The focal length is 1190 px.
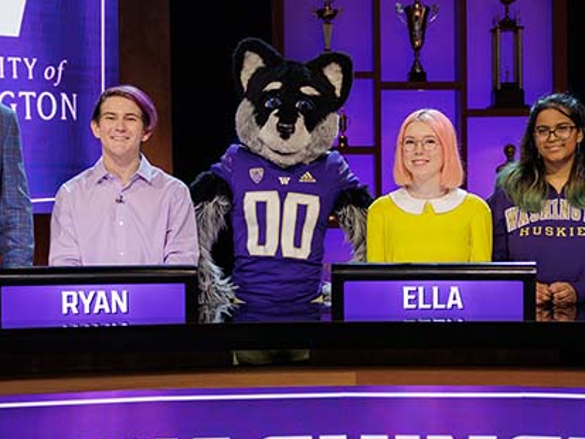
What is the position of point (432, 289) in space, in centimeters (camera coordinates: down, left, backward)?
(15, -30, -252)

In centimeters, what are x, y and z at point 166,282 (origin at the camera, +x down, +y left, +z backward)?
(14, 27, -258)

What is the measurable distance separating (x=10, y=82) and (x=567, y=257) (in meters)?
2.87

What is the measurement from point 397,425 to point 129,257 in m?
0.96

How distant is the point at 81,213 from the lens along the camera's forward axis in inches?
126

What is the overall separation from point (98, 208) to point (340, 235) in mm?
4232

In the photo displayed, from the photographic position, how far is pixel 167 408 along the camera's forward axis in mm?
2615

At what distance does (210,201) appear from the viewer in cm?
314

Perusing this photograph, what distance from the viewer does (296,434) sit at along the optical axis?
8.60 ft

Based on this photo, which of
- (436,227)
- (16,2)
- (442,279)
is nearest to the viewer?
(442,279)

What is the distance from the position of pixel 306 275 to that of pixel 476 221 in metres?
0.47

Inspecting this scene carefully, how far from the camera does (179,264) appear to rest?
2.91 meters

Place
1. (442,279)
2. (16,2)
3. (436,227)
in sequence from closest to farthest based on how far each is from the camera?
(442,279)
(436,227)
(16,2)

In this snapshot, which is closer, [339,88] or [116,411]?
[116,411]

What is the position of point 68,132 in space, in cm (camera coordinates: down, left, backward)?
(-37, 96, -524)

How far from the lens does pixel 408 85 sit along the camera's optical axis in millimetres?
7645

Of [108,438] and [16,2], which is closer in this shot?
[108,438]

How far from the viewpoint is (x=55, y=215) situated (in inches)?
127

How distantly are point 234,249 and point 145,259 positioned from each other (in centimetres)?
24

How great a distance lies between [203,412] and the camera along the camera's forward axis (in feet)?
8.59

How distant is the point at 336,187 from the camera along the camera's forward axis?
10.4 feet

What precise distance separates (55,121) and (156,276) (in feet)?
9.14

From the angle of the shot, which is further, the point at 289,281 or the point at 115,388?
the point at 289,281
